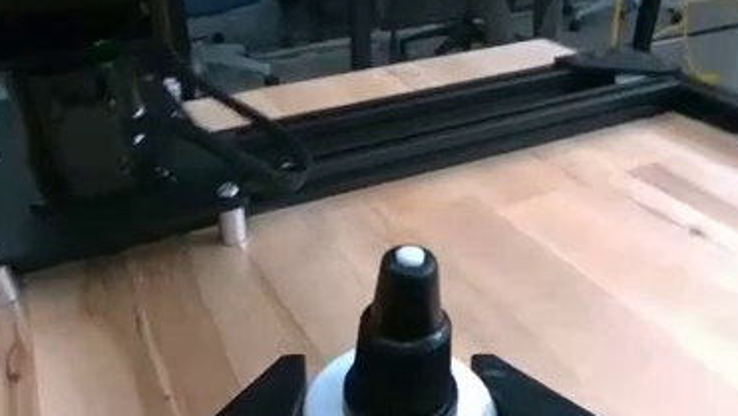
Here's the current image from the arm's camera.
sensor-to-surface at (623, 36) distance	317 cm.
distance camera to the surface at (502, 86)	44 cm.
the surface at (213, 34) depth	335 cm.
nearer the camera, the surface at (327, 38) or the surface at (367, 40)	The surface at (367, 40).
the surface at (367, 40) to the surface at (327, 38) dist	106 cm.
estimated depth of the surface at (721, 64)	301 cm.
